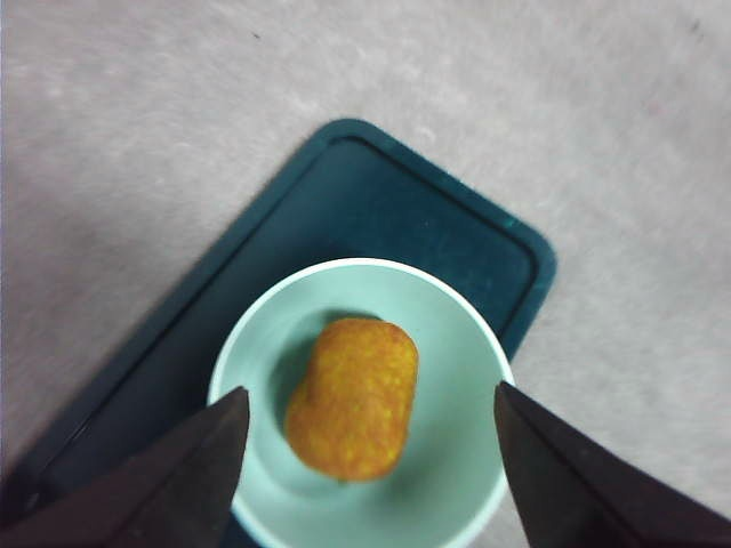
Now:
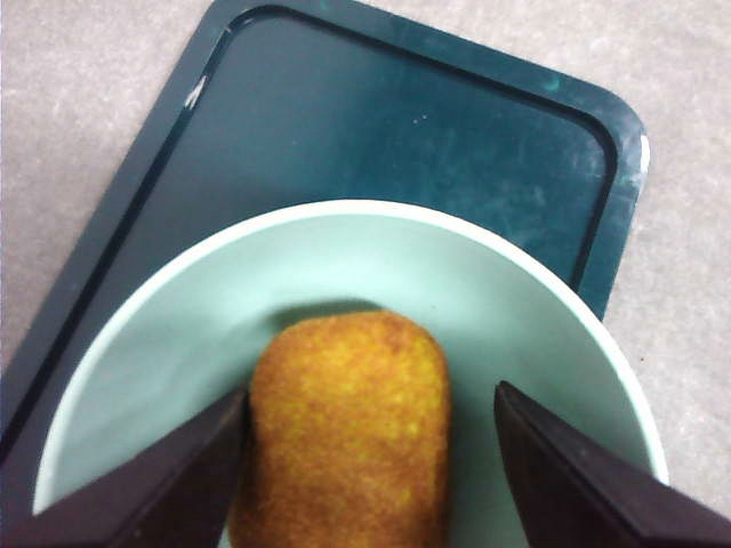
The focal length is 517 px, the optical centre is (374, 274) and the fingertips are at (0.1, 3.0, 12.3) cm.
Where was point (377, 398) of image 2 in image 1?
[382, 362]
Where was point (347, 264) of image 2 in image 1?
[378, 294]
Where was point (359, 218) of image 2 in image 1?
[388, 270]
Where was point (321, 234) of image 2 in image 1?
[364, 275]
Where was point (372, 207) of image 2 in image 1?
[396, 265]
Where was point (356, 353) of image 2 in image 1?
[375, 338]
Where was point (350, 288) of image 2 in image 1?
[373, 308]
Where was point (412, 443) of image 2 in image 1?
[396, 387]
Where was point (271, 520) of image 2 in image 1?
[319, 408]
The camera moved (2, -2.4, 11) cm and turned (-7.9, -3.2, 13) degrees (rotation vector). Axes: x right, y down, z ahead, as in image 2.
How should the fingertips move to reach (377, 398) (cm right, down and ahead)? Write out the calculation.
In image 1: (382, 362)
Lens distortion: small
Corrected for the turn = (382, 362) rotated by (7.9, 3.2, -13) degrees = (422, 283)
Parallax in y = 283 - 398 = -115 px
Pixels from centre = 283 - 274 = 9 px
Depth = (focal length · move down - pixels from centre · move ahead) / parallax = (517 · (-2.4) - 9 · 11) / (-115) = (-1240.8 - 99) / (-115) = -1339.8 / (-115) = 11.7 cm
Right of the camera = (x - centre x) · depth / focal length = (377 - 374) · 11.7 / 517 = 0.1 cm
Down from the camera = (y - centre y) · depth / focal length = (398 - 274) · 11.7 / 517 = 2.8 cm
From the fingertips = (right, down, depth) - fingertips = (0.1, 2.8, 11.7) - (0.1, 3.0, 12.3) = (0.0, -0.2, -0.6) cm
If I closed now, would that point be between the fingertips? yes
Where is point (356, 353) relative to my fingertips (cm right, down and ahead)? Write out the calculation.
In image 1: (375, 338)
Lens distortion: small
Corrected for the turn = (375, 338) rotated by (7.9, 3.2, -13) degrees = (410, 262)
Parallax in y = 262 - 353 = -91 px
Pixels from centre = 262 - 274 = -12 px
Depth = (focal length · move down - pixels from centre · move ahead) / parallax = (517 · (-2.4) - (-12) · 11) / (-91) = (-1240.8 - (-132)) / (-91) = -1108.8 / (-91) = 12.2 cm
Right of the camera = (x - centre x) · depth / focal length = (356 - 374) · 12.2 / 517 = -0.4 cm
Down from the camera = (y - centre y) · depth / focal length = (353 - 274) · 12.2 / 517 = 1.9 cm
From the fingertips = (right, down, depth) - fingertips = (-0.4, 1.9, 12.2) - (0.1, 3.0, 12.3) = (-0.5, -1.1, -0.1) cm
If I closed now, would that point be between the fingertips? maybe
